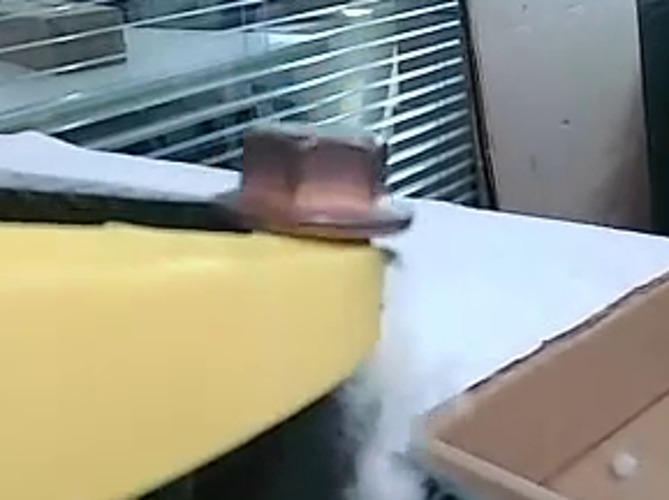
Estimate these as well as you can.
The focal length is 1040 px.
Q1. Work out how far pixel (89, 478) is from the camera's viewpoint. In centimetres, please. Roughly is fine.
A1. Approximately 8 centimetres.

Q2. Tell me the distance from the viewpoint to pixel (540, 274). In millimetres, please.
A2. Approximately 468 millimetres.

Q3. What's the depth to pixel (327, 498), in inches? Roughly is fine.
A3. Approximately 5 inches.

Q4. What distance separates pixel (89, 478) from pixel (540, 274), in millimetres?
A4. Approximately 406 millimetres.

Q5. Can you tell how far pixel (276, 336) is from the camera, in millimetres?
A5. Approximately 102 millimetres.

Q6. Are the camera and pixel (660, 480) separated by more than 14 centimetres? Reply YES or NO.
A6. YES.

